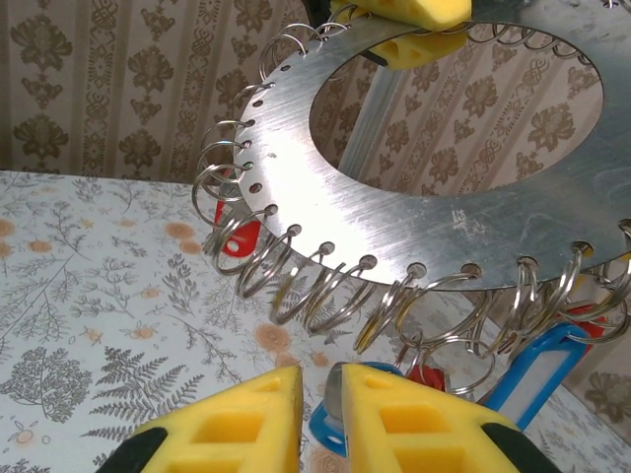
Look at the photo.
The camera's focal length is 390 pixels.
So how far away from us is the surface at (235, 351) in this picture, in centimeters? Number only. 39
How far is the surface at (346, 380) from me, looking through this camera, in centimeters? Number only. 8
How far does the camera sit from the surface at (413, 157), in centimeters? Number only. 80
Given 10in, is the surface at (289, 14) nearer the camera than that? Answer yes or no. No.
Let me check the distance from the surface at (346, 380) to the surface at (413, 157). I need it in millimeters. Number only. 772
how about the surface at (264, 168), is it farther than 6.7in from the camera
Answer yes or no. No.
